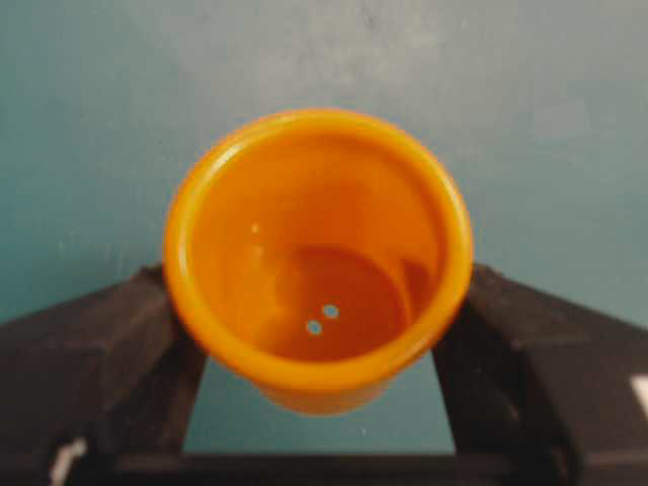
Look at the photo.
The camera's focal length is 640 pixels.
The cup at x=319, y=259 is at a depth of 161 mm.
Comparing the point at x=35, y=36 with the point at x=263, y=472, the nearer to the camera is the point at x=263, y=472.
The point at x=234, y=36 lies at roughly 290 mm from the camera.
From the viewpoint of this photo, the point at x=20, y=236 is 245 mm away.
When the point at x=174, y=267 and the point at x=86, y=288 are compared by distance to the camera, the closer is the point at x=174, y=267.
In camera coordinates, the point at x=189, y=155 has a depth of 260 mm.
